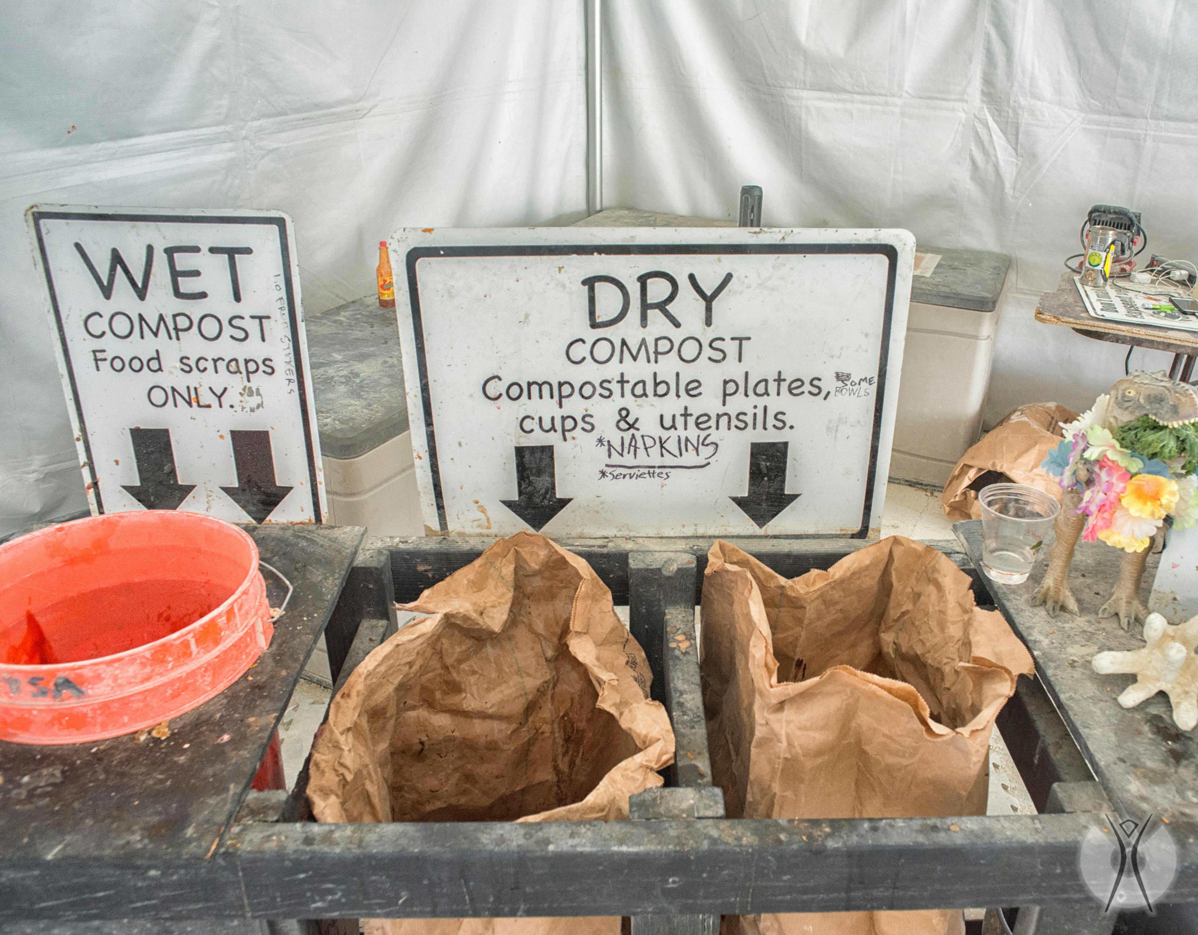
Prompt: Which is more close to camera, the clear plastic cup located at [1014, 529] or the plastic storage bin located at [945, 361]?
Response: clear plastic cup

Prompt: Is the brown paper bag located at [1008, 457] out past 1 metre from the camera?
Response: yes

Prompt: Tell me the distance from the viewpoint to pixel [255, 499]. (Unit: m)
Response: 1.40

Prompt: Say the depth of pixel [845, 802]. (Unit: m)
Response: 1.21

